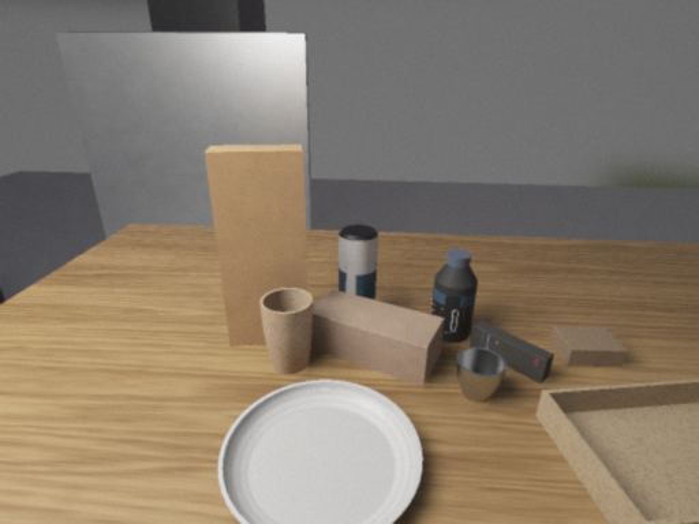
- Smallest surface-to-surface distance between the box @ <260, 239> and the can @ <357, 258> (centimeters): 4.7
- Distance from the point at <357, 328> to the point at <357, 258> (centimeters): 9.9
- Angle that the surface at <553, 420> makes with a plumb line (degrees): 1
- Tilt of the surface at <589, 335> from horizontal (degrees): 0
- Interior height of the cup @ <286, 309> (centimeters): 8.5
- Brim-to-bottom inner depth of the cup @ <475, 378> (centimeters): 4.1
